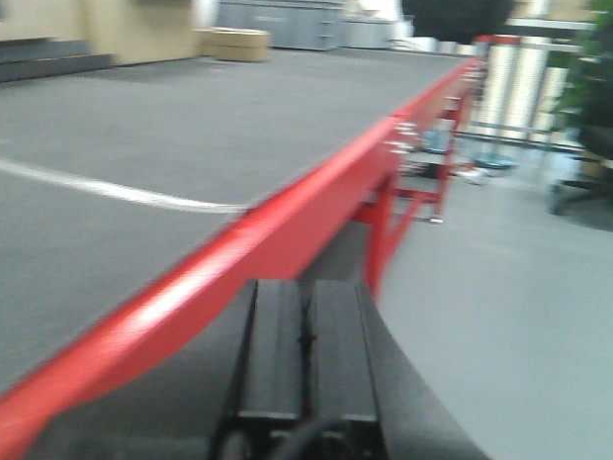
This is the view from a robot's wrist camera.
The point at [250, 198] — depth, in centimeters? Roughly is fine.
54 cm
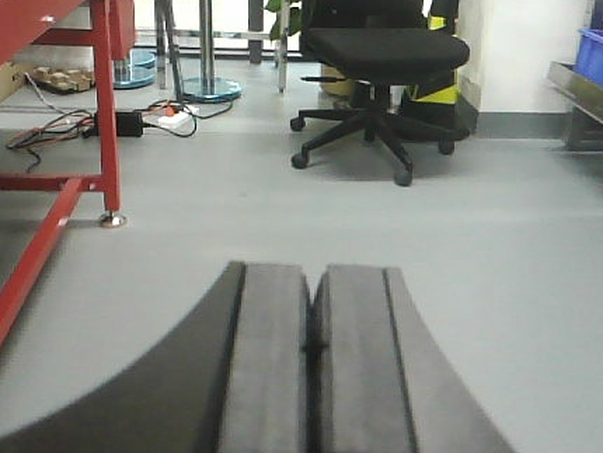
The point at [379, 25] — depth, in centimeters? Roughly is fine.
266 cm
